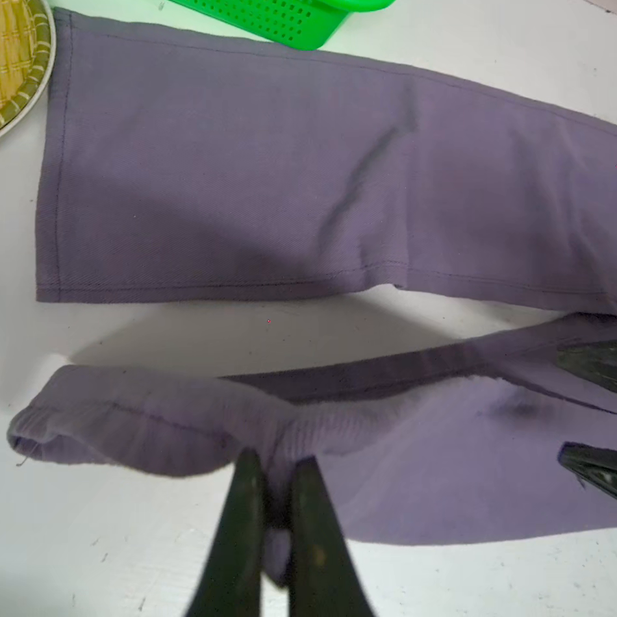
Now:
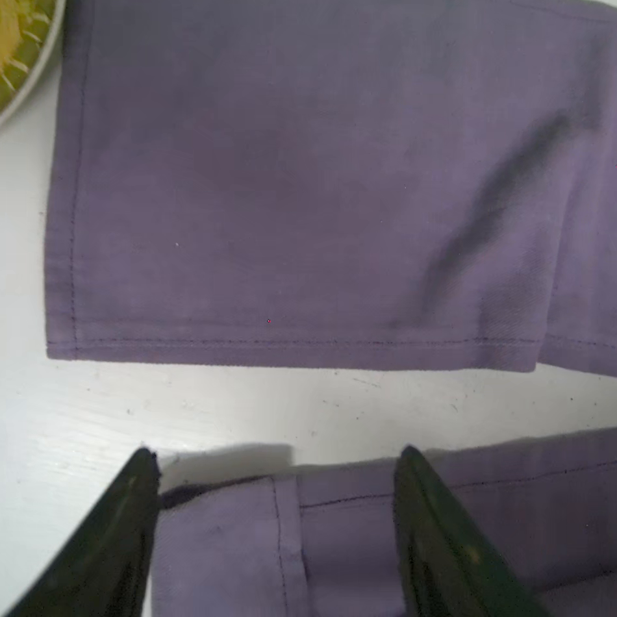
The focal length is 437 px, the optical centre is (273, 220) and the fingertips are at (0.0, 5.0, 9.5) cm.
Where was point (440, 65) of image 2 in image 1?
[307, 101]
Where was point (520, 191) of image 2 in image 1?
[373, 170]
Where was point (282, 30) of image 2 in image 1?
[200, 82]
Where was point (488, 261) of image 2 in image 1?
[359, 215]
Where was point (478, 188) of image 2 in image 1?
[347, 175]
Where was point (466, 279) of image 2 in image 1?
[347, 229]
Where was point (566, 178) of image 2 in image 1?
[402, 161]
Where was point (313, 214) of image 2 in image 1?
[232, 194]
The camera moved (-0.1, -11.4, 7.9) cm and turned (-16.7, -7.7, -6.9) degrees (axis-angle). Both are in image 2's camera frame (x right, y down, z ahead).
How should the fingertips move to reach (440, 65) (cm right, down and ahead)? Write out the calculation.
Match in image 1: (307, 101)
Lens distortion: small
Corrected for the turn = (307, 101) rotated by (16.7, 7.7, 6.9) degrees = (401, -47)
Disparity in y = -47 - 65 = -112 px
Pixels from centre = -47 - 220 = -267 px
Depth = (focal length × move down - pixels from centre × move ahead) / disparity = (437 × (-11.4) - (-267) × 7.9) / (-112) = (-4981.8 - (-2109.3)) / (-112) = -2872.5 / (-112) = 25.6 cm
Right of the camera ≈ 9.8 cm
Down from the camera ≈ -8.5 cm
Offset = (right, down, depth) - fingertips = (9.8, -8.5, 25.6) - (0.0, 5.0, 9.5) = (9.8, -13.5, 16.1) cm
Between the fingers? no
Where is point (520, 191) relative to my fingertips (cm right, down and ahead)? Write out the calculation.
Match in image 1: (373, 170)
Lens distortion: small
Corrected for the turn = (373, 170) rotated by (16.7, 7.7, 6.9) degrees = (462, 45)
Disparity in y = 45 - 191 = -146 px
Pixels from centre = 45 - 220 = -175 px
Depth = (focal length × move down - pixels from centre × move ahead) / disparity = (437 × (-11.4) - (-175) × 7.9) / (-146) = (-4981.8 - (-1382.5)) / (-146) = -3599.3 / (-146) = 24.7 cm
Right of the camera = (x - centre x) × depth / focal length = (520 - 273) × 24.7 / 437 = 14.0 cm
Down from the camera = (y - centre y) × depth / focal length = (191 - 220) × 24.7 / 437 = -1.6 cm
Offset = (right, down, depth) - fingertips = (14.0, -1.6, 24.7) - (0.0, 5.0, 9.5) = (14.0, -6.6, 15.2) cm
Between the fingers? no
